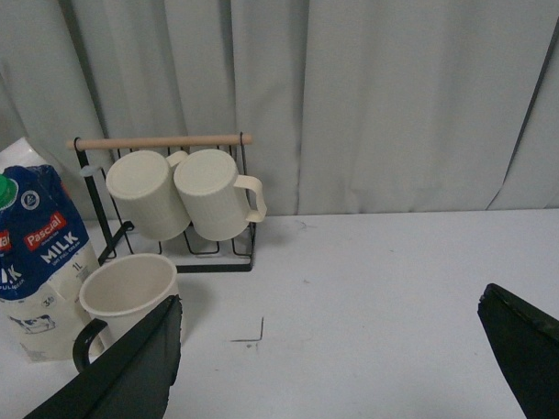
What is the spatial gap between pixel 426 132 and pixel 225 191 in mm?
317

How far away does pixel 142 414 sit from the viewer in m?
0.078

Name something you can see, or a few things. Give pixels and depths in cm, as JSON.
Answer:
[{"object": "cup", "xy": [126, 294], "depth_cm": 42.2}, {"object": "milk", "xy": [36, 257], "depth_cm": 33.1}]

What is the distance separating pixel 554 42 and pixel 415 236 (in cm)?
31.5

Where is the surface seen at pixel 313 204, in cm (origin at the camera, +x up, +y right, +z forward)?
(0.8, 5.8, 62.9)

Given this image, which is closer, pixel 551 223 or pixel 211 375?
pixel 211 375

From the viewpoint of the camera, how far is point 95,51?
1.629 ft

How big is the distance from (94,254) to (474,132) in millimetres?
535

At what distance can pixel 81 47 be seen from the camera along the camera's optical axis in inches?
19.48

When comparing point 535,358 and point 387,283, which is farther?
point 387,283

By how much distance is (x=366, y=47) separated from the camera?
47.0cm

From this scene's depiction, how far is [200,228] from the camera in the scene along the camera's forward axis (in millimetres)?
471

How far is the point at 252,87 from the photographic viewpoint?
49.8 centimetres

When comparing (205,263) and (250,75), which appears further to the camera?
(205,263)

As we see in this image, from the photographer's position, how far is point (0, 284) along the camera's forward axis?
31.7 centimetres

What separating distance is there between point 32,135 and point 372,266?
53.2 cm

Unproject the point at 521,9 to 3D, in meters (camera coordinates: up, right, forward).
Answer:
(0.245, 0.297, 0.442)

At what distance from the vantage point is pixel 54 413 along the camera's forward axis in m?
0.062
